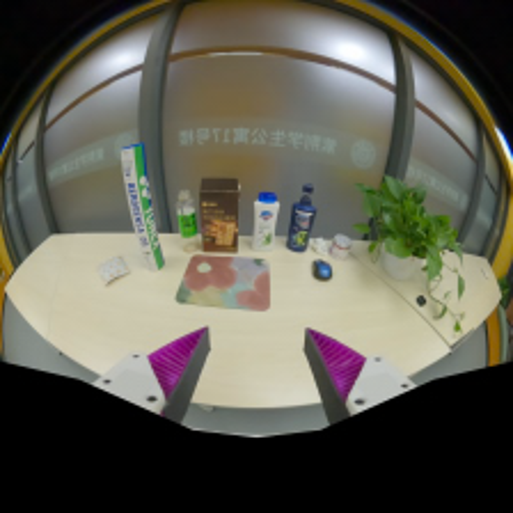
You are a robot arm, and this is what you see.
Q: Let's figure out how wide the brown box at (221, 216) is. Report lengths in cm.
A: About 11 cm across.
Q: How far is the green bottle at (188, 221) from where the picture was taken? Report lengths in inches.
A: 23 in or so.
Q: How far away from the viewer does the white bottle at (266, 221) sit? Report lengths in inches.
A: 24 in, roughly.
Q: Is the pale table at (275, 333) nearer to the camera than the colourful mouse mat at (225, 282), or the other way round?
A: The pale table, I think.
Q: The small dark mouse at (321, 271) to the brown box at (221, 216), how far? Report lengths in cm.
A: roughly 35 cm
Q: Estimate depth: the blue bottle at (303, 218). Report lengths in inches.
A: I'd say 24 in.
